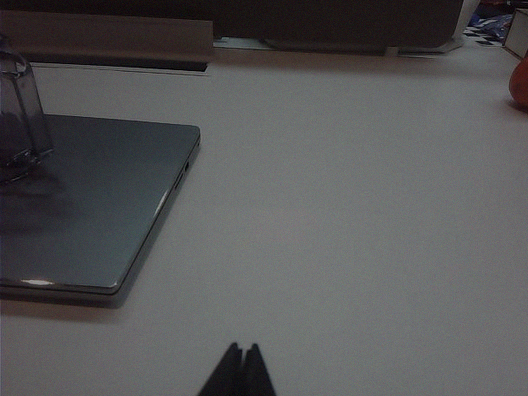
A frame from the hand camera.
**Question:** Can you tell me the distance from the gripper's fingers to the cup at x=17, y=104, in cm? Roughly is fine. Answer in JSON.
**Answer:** {"estimate_cm": 28}

